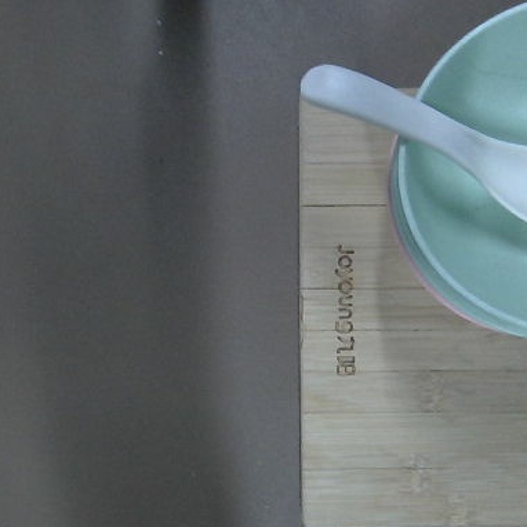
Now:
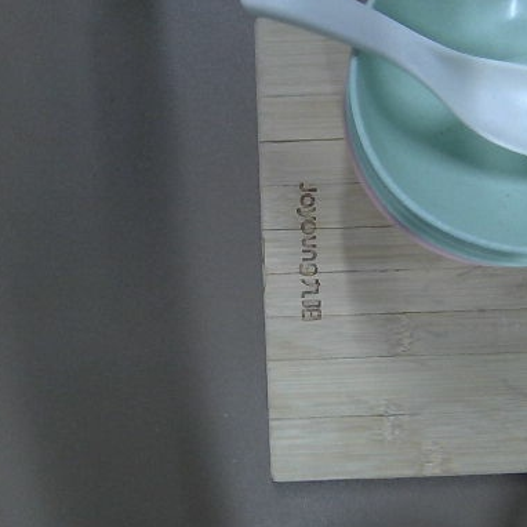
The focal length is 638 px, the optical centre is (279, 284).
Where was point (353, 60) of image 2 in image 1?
[402, 147]
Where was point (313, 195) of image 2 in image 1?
[351, 257]
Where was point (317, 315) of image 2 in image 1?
[352, 370]
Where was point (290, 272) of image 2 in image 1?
[326, 329]
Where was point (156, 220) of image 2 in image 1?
[200, 275]
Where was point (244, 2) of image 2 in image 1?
[303, 94]
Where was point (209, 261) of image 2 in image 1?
[249, 315]
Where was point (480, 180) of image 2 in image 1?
[514, 255]
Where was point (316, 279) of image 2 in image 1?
[351, 336]
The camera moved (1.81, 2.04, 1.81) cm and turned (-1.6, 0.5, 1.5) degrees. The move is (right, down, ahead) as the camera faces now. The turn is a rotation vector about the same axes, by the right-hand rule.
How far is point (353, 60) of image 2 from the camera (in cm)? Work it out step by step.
In image 1: (402, 147)
Lens distortion: small
Without the rotation = (402, 147) rotated by (1.6, -0.5, -1.5) degrees = (393, 125)
Disparity in y = 125 - 60 = 65 px
Pixels from centre = 125 - 284 = -159 px
Depth = (focal length × move down - pixels from centre × move ahead) / disparity = (638 × 2.04 - (-159) × 1.81) / 65 = (1301.52 - (-287.79)) / 65 = 1589.31 / 65 = 24.5 cm
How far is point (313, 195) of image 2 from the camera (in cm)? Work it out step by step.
In image 1: (351, 257)
Lens distortion: small
Without the rotation = (351, 257) rotated by (1.6, -0.5, -1.5) degrees = (345, 237)
Disparity in y = 237 - 195 = 42 px
Pixels from centre = 237 - 284 = -47 px
Depth = (focal length × move down - pixels from centre × move ahead) / disparity = (638 × 2.04 - (-47) × 1.81) / 42 = (1301.52 - (-85.07)) / 42 = 1386.59 / 42 = 33.0 cm
